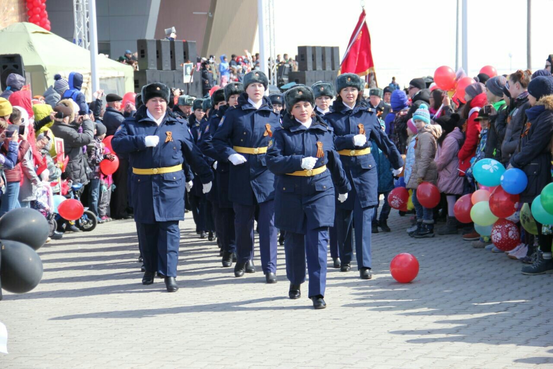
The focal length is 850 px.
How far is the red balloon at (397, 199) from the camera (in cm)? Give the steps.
Edge pixels: (398, 187), (398, 210)
Physical size: about 32.0 cm
Apparent size = 210 - 187 = 23 px
Distance = focal length * physical size / apparent size = 850 * 32.0 / 23 = 1182.6 cm
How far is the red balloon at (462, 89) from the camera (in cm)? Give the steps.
Edge pixels: (468, 76), (456, 103)
Physical size: about 41.2 cm
Apparent size = sqrt((468 - 456)^2 + (103 - 76)^2) = 30 px
Distance = focal length * physical size / apparent size = 850 * 41.2 / 30 = 1167.3 cm
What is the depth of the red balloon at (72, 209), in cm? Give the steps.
Edge pixels: (57, 209), (84, 209)
Physical size: about 35.4 cm
Apparent size = 84 - 57 = 27 px
Distance = focal length * physical size / apparent size = 850 * 35.4 / 27 = 1114.4 cm
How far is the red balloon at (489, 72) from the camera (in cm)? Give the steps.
Edge pixels: (479, 72), (497, 72)
Physical size: about 27.4 cm
Apparent size = 497 - 479 = 18 px
Distance = focal length * physical size / apparent size = 850 * 27.4 / 18 = 1293.9 cm
